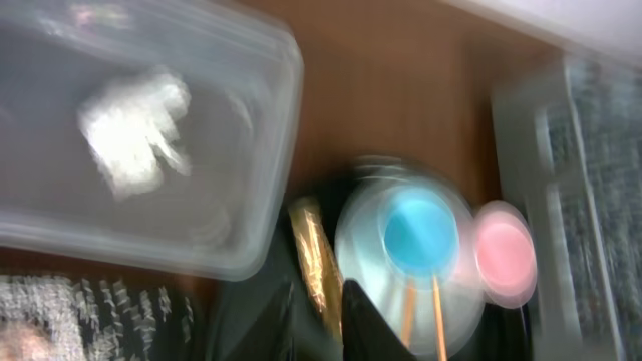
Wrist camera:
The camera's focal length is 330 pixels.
Relative to my fingertips, how far to the side is the gold-brown wrapper? (in cm)

Right: 0.1 centimeters

how far ahead along the gripper direction is the gold-brown wrapper
(in cm)

Around 18.1 centimeters

